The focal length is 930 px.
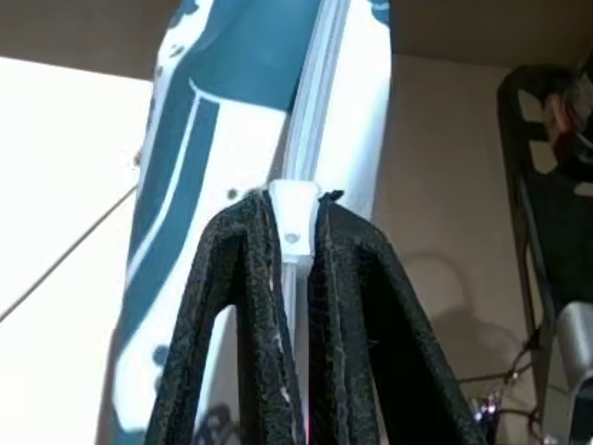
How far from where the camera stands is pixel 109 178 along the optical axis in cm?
37.6

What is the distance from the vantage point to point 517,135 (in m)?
0.69

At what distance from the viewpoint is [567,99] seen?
0.67 meters

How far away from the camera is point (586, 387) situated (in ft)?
1.77

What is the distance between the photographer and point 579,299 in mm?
590

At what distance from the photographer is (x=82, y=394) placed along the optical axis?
31.1 cm

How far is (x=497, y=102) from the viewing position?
0.72 meters

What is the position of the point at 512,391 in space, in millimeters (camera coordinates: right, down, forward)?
(141, 112, 625)

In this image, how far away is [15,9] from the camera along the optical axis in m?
1.56

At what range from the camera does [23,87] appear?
393mm
